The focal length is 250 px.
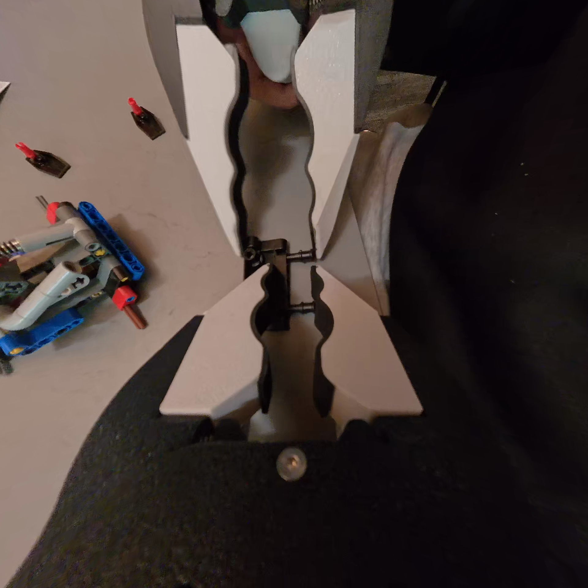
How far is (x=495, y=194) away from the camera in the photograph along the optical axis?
0.395 feet

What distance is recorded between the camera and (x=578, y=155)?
0.100m

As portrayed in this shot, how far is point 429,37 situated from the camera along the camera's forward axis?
7.28 inches

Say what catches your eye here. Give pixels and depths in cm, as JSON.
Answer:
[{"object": "grey table", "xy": [95, 63], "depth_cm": 20.2}]

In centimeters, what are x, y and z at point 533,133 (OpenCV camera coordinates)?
(11.2, -7.5, 11.5)

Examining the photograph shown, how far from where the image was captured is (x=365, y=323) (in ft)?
0.304

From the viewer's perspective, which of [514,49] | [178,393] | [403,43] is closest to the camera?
[178,393]

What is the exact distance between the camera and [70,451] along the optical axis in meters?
0.131

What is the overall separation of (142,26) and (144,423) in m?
0.318

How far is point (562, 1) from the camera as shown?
0.145 metres

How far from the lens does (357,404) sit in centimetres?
6.5

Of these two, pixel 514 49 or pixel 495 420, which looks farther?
pixel 514 49

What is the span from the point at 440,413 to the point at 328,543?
0.133 feet

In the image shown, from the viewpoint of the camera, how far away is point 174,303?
0.151 metres

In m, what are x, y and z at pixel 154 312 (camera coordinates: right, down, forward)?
(-0.085, 0.011, 0.150)

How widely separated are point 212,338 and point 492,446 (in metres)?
0.081

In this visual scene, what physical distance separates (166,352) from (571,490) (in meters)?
0.178

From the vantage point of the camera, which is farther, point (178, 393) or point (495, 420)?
point (495, 420)
